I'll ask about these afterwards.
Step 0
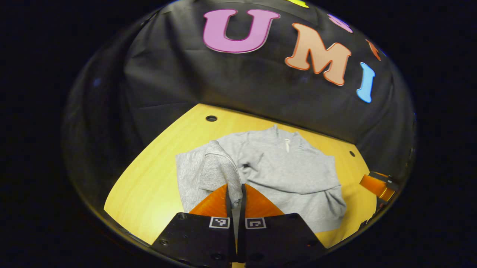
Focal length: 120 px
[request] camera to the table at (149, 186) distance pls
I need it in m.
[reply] About 0.209m.
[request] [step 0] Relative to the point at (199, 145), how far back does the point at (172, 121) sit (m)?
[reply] Close to 0.231m.
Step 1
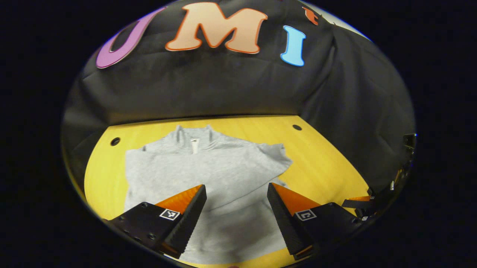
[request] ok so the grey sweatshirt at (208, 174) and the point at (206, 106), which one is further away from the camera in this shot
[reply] My answer is the point at (206, 106).
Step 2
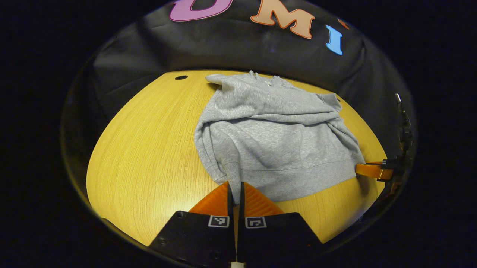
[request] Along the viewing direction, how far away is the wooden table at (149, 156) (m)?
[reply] 0.145m, roughly.
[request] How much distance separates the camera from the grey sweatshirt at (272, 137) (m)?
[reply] It's 0.199m away.
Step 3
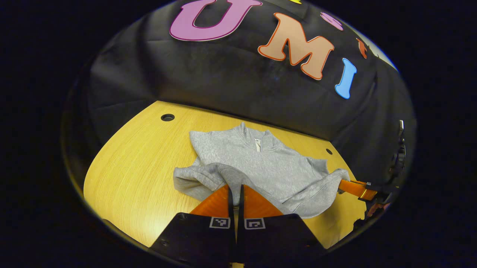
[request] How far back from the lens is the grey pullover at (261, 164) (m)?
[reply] Roughly 0.309m from the viewpoint.
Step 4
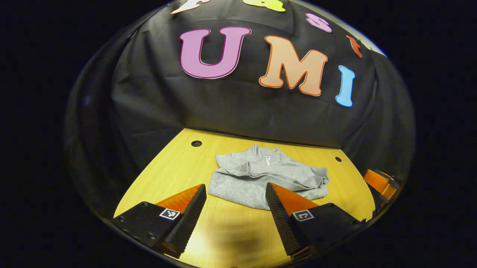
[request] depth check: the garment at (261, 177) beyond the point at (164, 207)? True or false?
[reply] True
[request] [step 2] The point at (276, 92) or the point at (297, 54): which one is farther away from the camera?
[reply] Probably the point at (297, 54).
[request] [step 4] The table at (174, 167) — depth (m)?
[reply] I'd say 0.392m.
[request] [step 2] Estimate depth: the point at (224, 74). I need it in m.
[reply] Its depth is about 0.432m.
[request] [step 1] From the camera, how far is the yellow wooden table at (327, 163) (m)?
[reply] 0.357m or so.
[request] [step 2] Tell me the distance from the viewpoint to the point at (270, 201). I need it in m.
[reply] 0.091m, roughly.
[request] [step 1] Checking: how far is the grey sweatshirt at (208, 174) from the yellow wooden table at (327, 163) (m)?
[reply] About 0.430m, straight-line.
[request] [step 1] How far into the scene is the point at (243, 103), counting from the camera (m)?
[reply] The point at (243, 103) sits about 0.474m away.
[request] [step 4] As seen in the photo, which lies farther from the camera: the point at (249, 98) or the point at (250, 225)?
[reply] The point at (249, 98).
